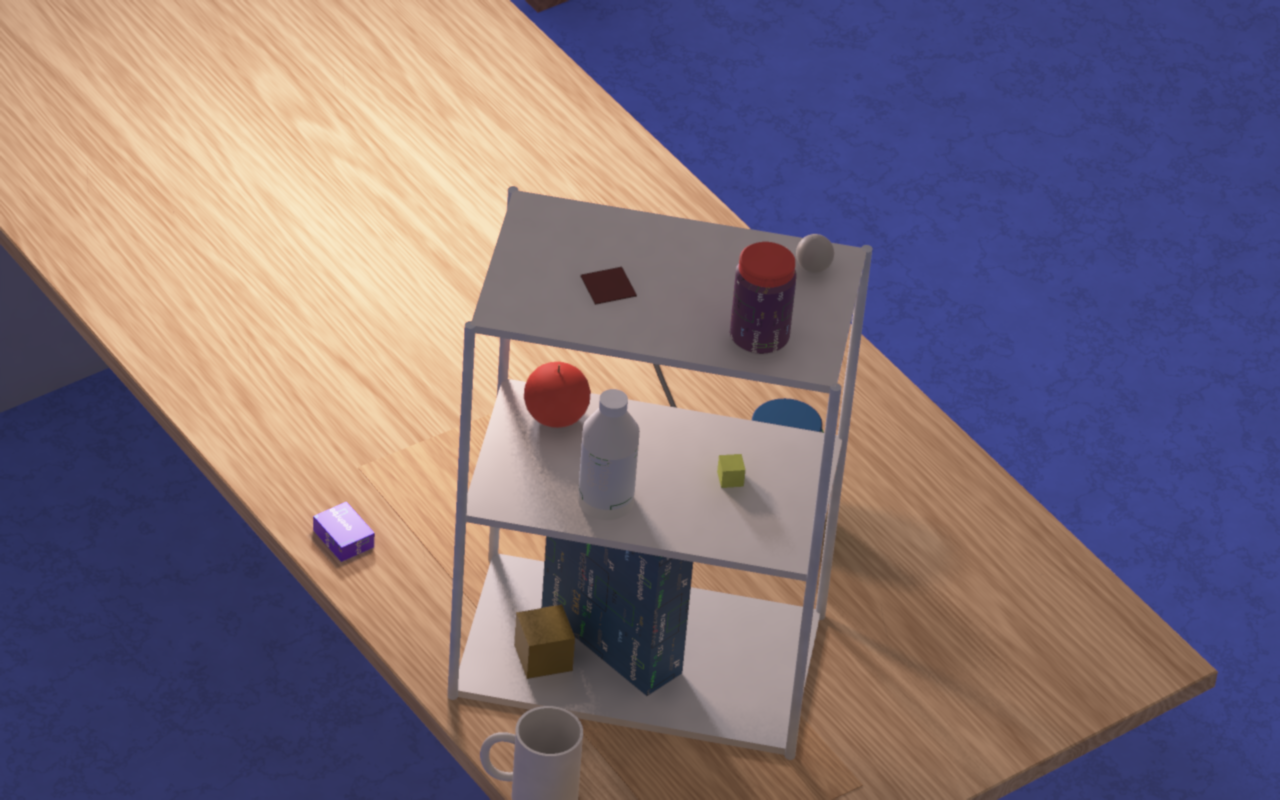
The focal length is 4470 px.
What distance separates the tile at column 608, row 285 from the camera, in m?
4.6
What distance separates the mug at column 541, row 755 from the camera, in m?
4.7
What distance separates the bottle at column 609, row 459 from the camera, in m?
4.7
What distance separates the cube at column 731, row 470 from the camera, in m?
4.8
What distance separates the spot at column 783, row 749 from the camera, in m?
4.9
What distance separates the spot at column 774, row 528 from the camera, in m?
4.8
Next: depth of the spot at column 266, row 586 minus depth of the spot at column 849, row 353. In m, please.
1.3
